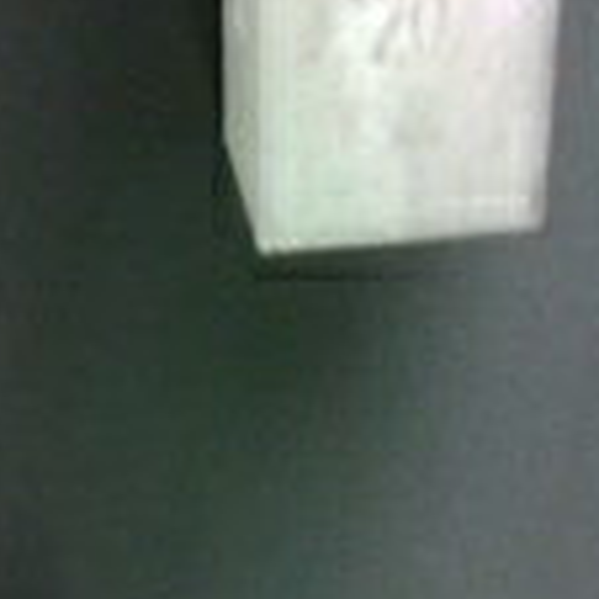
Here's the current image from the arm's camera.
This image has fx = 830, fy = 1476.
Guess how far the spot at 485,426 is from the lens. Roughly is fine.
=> approximately 13 centimeters
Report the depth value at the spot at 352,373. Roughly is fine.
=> approximately 12 centimeters
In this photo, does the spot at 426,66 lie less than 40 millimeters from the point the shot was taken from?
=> no
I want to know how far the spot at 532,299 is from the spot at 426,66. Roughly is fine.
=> approximately 5 centimeters
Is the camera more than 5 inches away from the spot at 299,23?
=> no
